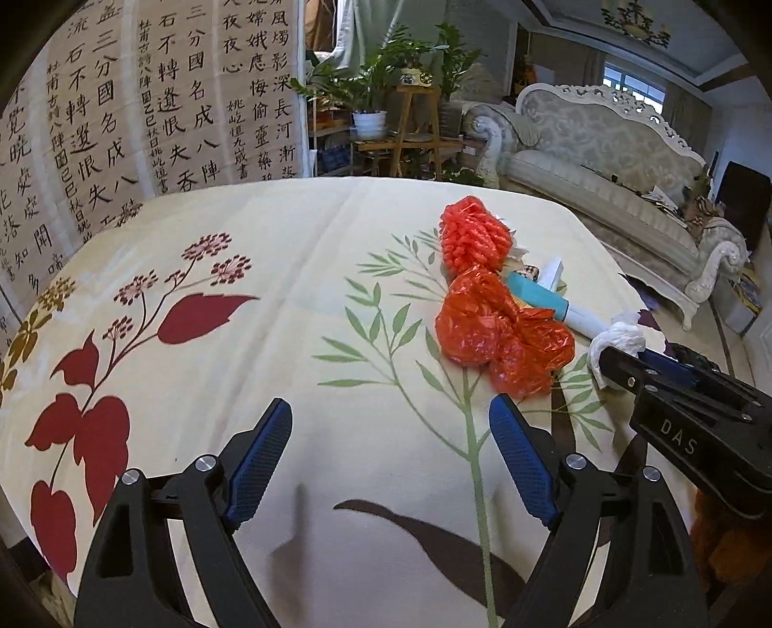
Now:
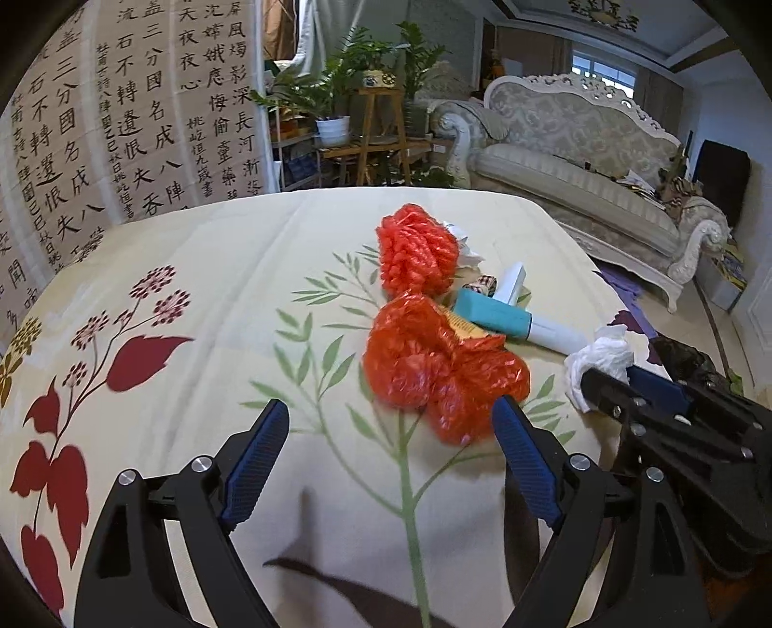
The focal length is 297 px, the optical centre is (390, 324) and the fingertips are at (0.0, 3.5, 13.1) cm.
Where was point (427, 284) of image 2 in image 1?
[487, 265]
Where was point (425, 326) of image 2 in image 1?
[496, 294]
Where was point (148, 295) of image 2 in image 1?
[203, 258]
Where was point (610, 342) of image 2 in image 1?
[625, 326]
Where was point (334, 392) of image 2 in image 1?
[404, 350]
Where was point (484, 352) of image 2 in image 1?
[539, 320]
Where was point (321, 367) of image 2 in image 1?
[391, 329]
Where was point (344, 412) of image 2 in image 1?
[414, 367]
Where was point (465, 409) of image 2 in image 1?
[524, 366]
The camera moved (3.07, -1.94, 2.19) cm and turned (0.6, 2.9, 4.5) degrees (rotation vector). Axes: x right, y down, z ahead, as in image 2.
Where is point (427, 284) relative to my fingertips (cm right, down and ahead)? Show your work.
Same point in image 1: (487, 265)
Lens distortion: too large to triangulate
Estimated depth: about 17.4 cm
Right of the camera = (x - centre x) * depth / focal length = (427 - 390) * 17.4 / 297 = 2.2 cm
Down from the camera = (y - centre y) * depth / focal length = (284 - 324) * 17.4 / 297 = -2.3 cm
Offset = (right, down, depth) - fingertips = (2.2, -2.3, 17.4) - (0.0, 3.5, 13.1) = (2.2, -5.8, 4.3) cm
If I closed now, would that point be between the fingertips? no
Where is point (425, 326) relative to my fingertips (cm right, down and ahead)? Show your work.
Same point in image 1: (496, 294)
Lens distortion: too large to triangulate
Estimated depth: about 13.0 cm
Right of the camera = (x - centre x) * depth / focal length = (425 - 390) * 13.0 / 297 = 1.5 cm
Down from the camera = (y - centre y) * depth / focal length = (326 - 324) * 13.0 / 297 = 0.1 cm
Offset = (right, down, depth) - fingertips = (1.5, 0.1, 13.0) - (0.0, 3.5, 13.1) = (1.5, -3.4, -0.1) cm
If I closed now, would that point be between the fingertips? no
